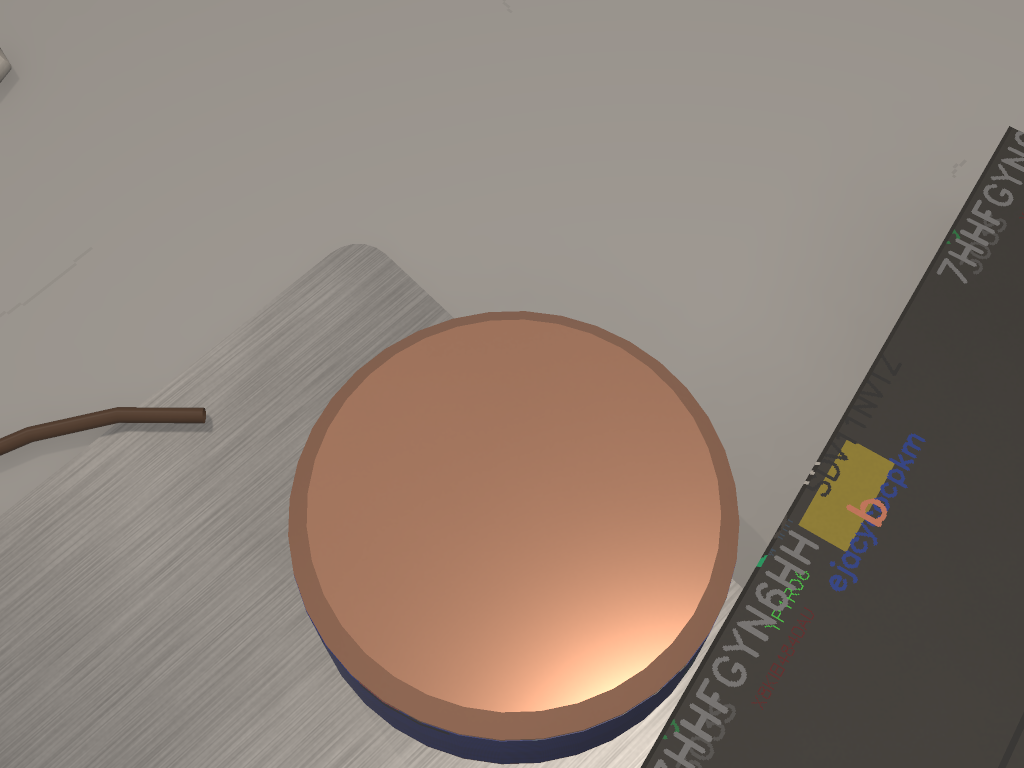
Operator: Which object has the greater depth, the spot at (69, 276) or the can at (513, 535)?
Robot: The spot at (69, 276) is farther.
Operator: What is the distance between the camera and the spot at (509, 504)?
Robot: About 249 millimetres.
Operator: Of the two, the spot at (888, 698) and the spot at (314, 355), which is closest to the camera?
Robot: It looks like the spot at (888, 698) is nearer.
